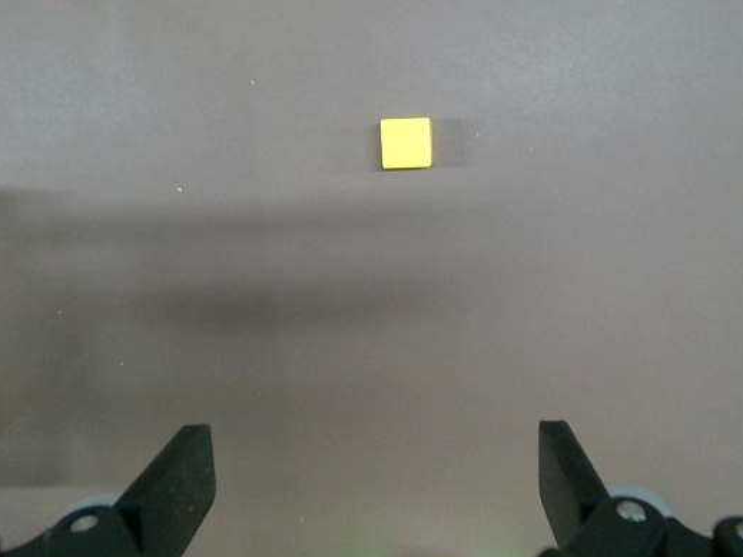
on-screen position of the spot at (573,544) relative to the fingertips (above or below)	below
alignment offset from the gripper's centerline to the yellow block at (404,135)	right by 0.6 centimetres and up by 10.9 centimetres
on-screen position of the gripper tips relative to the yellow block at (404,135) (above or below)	below
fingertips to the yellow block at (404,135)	44.7 centimetres
